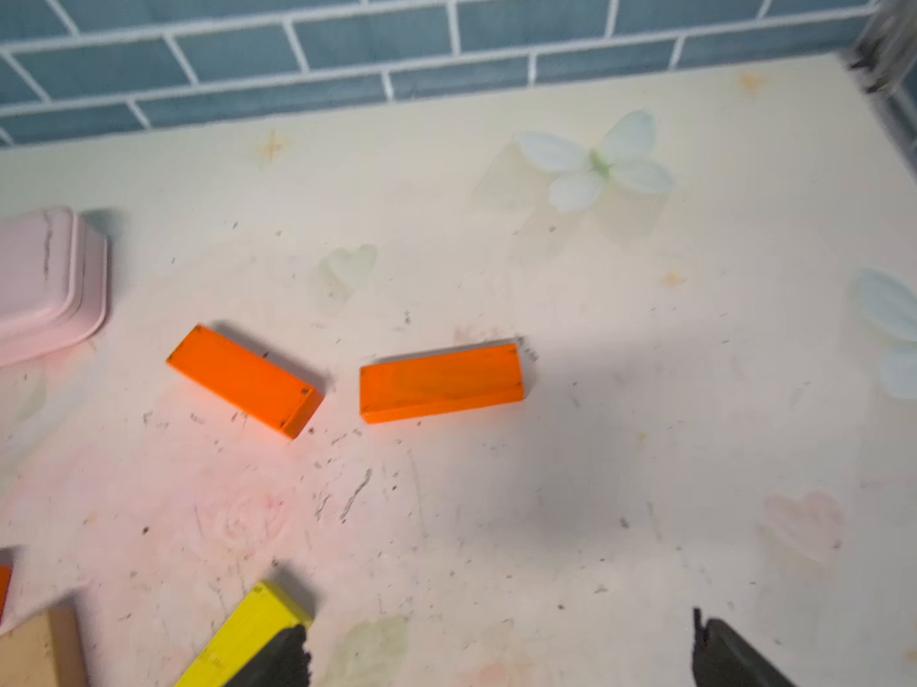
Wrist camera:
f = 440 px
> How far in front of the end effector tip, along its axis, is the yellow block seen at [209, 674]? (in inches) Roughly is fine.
2 inches or so.
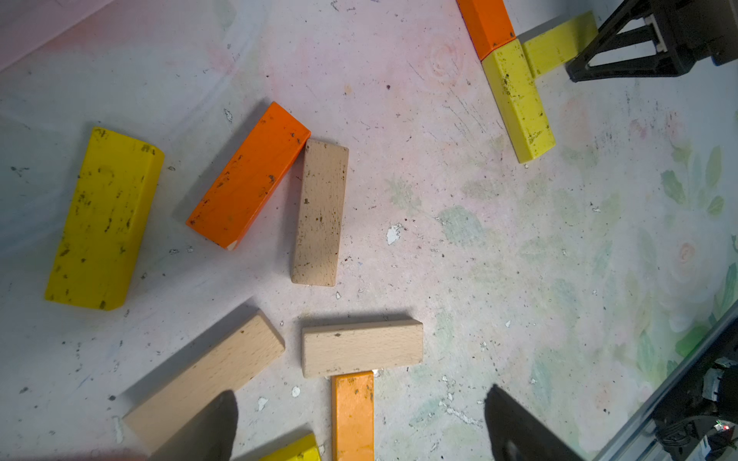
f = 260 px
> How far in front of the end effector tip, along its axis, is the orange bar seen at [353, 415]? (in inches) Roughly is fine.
2 inches or so.
